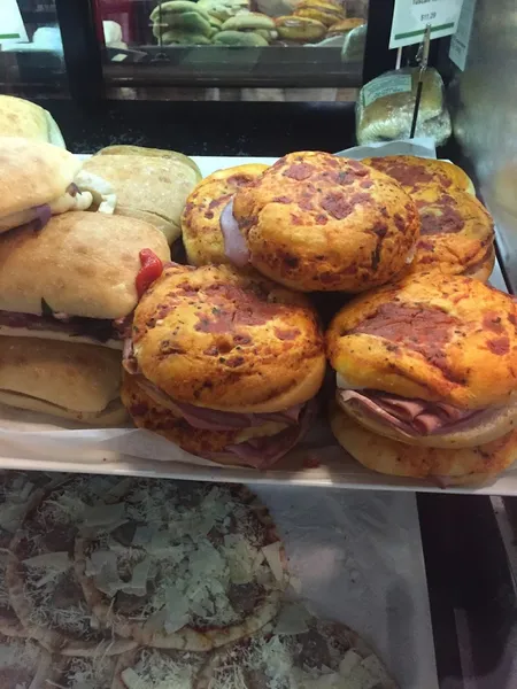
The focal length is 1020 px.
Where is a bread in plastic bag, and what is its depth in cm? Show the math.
Position in the image: (400, 106)
Edges: (356, 113), (445, 102)
Apparent span = sqrt((445 - 356)**2 + (113 - 102)**2) = 90 px
Real span ~ 11.3 cm
Distance from the camera = focal length * real span / apparent span = 1020 * 11.3 / 90 = 128.1 cm
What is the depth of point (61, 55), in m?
1.336
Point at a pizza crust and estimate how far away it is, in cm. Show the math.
Position in the image: (187, 631)
Edges: (95, 614), (286, 571)
Apparent span = sqrt((286 - 95)**2 + (614 - 571)**2) = 196 px
Real span ~ 19.6 cm
Distance from the camera = focal length * real span / apparent span = 1020 * 19.6 / 196 = 102.0 cm
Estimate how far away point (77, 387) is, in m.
0.950
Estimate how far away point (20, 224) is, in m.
0.935
